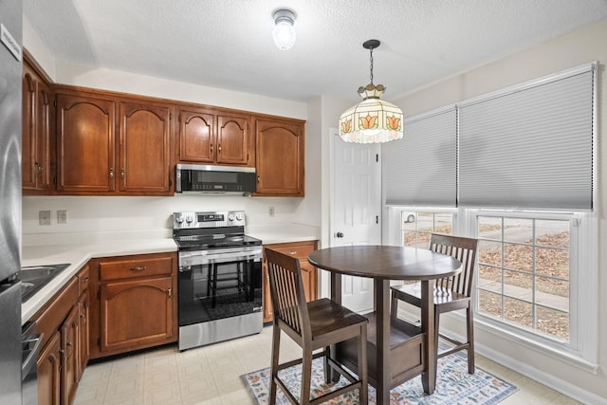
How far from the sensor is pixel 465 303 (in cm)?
222

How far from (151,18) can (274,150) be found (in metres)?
1.72

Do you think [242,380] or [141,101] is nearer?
[242,380]

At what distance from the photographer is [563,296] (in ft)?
7.00

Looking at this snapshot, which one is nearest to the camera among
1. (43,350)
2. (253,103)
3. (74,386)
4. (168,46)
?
(43,350)

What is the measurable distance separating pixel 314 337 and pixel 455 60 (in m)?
2.35

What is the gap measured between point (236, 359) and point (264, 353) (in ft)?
0.77

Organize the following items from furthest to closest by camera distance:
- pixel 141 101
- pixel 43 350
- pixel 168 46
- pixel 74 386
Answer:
pixel 141 101, pixel 168 46, pixel 74 386, pixel 43 350

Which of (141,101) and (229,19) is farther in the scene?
(141,101)

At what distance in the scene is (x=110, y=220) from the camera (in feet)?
9.66

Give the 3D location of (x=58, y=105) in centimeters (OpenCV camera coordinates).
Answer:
(-198, -78, 249)

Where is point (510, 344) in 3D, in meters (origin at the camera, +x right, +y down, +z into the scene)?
(1.59, 1.09, 2.36)

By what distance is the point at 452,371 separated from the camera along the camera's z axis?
2.31 metres

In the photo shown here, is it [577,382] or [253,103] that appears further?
[253,103]

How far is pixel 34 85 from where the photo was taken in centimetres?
210

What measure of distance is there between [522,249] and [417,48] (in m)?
1.73

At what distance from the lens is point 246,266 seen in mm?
2885

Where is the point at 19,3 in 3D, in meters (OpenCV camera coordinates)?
(-0.79, -0.55, 0.85)

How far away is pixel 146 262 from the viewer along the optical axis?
98.3 inches

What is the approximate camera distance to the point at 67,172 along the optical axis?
8.29 feet

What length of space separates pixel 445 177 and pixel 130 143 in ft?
9.42

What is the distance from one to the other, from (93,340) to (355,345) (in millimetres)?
1965

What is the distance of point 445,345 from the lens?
2734 mm
